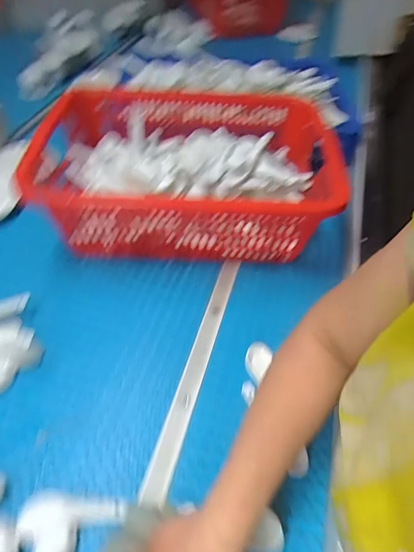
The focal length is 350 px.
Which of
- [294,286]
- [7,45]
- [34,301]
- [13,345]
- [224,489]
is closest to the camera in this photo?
[224,489]

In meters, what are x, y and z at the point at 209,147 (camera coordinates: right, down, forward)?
(0.004, -0.251, 0.685)

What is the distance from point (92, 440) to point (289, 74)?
1.038m

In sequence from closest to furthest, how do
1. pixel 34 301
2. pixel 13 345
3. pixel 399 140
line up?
pixel 13 345 < pixel 34 301 < pixel 399 140

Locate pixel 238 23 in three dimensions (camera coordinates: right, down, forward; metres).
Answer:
(0.126, -1.016, 1.414)

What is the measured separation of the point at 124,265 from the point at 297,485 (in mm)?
438

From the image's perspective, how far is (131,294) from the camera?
0.607m

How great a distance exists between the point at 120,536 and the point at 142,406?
14.9 cm

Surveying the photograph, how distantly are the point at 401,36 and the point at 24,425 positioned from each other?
4.929 ft

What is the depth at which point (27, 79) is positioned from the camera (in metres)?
1.003

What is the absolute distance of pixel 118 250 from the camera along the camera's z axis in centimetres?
64.1

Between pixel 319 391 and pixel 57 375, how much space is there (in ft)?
1.232

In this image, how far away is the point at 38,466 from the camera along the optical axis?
438mm

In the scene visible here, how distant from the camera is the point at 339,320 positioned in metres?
0.334

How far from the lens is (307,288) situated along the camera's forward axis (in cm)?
65.5

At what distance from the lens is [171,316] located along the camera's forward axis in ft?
1.916

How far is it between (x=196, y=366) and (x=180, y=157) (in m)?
0.401

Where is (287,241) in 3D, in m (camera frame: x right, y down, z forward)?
(0.137, -0.058, 0.598)

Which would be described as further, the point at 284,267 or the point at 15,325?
the point at 284,267

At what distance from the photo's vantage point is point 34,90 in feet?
3.350

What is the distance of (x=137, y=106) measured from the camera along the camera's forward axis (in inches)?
29.44

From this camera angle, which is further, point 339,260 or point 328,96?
point 328,96

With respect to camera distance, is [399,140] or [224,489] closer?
[224,489]
